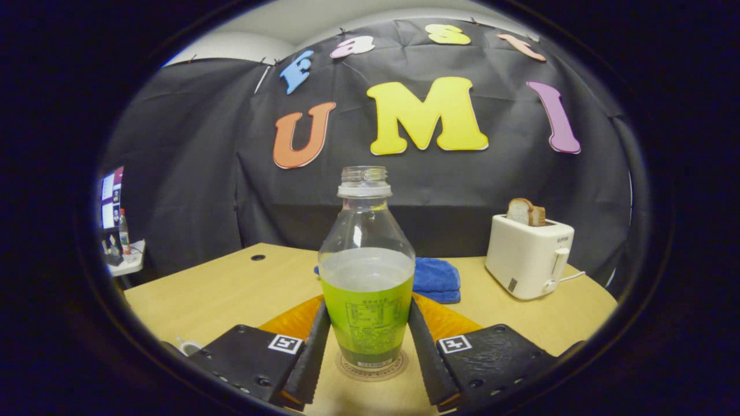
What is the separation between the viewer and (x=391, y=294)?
0.089 m

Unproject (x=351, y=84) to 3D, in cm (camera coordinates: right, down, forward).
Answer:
(-7.8, -56.6, 55.6)

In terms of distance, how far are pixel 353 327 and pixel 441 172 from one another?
1.523ft

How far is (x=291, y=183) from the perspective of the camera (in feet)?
2.190

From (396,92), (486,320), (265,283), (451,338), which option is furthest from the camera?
(396,92)

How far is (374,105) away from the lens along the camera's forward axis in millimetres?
522

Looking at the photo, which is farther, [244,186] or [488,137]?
[244,186]

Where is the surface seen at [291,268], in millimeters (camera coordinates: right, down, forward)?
(-227, 181, 471)

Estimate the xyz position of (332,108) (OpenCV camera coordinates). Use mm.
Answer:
(-149, -450, 594)

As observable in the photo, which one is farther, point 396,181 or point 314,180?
point 314,180

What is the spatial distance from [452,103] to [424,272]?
0.531m

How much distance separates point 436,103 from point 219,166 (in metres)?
1.051

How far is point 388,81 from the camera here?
49.3cm

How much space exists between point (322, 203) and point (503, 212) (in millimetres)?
556

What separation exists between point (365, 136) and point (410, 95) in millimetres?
219

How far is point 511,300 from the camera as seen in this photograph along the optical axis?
24.1 cm

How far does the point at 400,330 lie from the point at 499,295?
0.303 metres

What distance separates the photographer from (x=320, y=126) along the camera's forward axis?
0.616 metres

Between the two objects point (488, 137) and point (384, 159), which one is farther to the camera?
point (384, 159)

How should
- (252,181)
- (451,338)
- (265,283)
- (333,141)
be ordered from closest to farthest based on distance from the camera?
(451,338), (265,283), (333,141), (252,181)

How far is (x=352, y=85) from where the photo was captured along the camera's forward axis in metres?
0.554

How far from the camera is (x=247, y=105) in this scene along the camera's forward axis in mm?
785

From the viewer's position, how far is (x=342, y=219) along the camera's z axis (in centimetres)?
10.3
